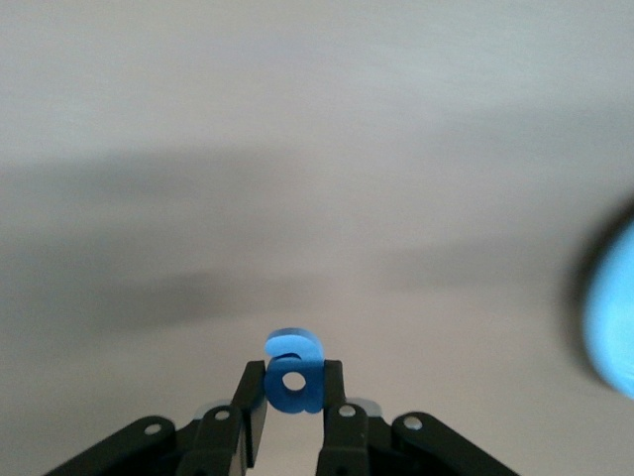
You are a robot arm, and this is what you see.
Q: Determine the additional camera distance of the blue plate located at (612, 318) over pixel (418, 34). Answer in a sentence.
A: The blue plate located at (612, 318) sits deeper in the scene than pixel (418, 34), by 0.05m.
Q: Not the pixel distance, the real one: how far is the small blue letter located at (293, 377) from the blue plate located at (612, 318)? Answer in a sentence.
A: The estimated distance from the blue plate located at (612, 318) to the small blue letter located at (293, 377) is 0.27m.
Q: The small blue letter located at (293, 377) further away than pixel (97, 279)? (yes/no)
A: no
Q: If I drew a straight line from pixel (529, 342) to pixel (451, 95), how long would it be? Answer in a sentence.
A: The distance from pixel (529, 342) to pixel (451, 95) is 0.21m.
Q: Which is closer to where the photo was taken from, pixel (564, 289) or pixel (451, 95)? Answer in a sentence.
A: Of the two, pixel (564, 289) and pixel (451, 95), the one nearest the camera is pixel (451, 95).
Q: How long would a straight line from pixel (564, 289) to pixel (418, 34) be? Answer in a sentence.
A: The straight-line distance between pixel (564, 289) and pixel (418, 34) is 0.22m.
